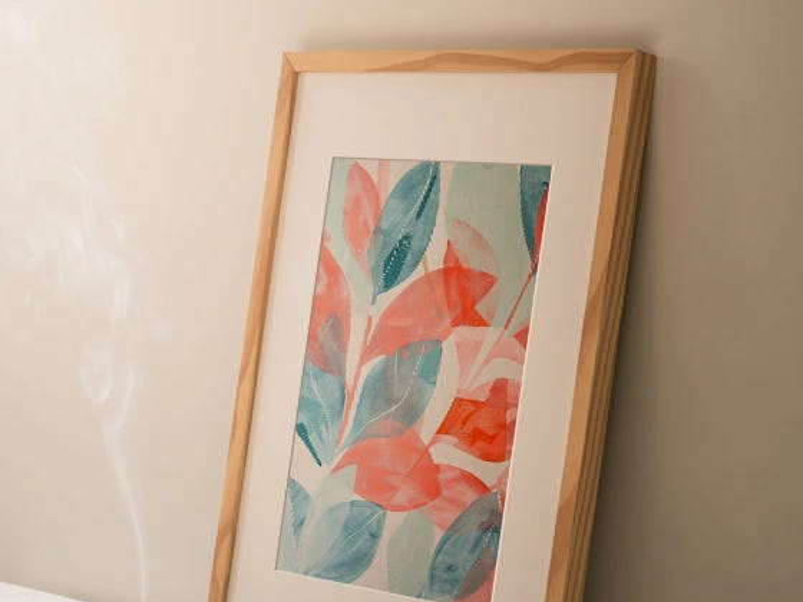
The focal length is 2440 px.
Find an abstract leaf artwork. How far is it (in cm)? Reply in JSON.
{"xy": [412, 374], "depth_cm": 181.1}
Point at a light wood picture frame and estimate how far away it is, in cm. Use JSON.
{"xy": [432, 380], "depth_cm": 180.0}
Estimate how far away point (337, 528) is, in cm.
183.8
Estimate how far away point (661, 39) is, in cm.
173.1
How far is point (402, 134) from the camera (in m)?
1.831
